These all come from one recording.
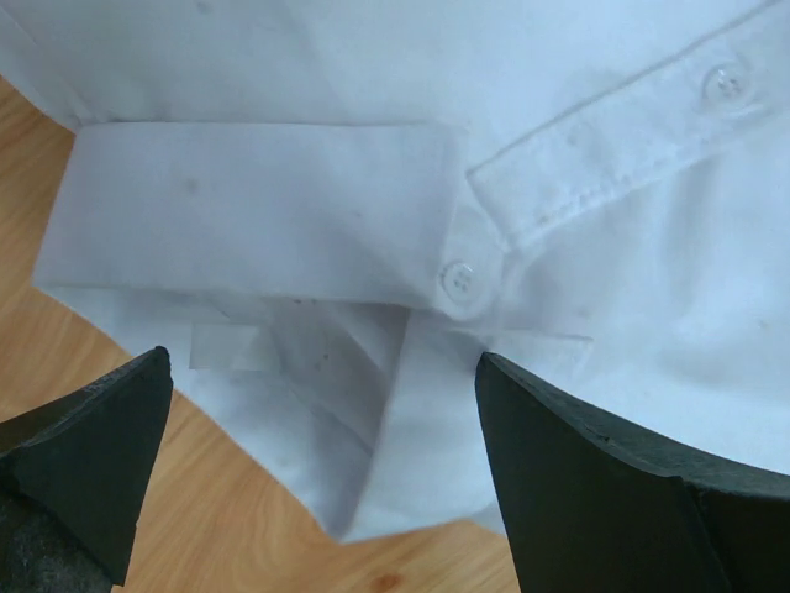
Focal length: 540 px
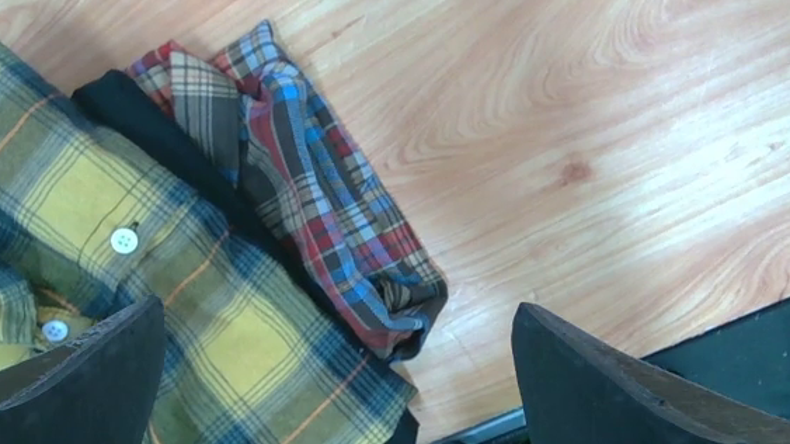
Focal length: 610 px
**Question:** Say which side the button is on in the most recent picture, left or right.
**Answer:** Left

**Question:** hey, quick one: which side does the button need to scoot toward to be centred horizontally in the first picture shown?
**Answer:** Left

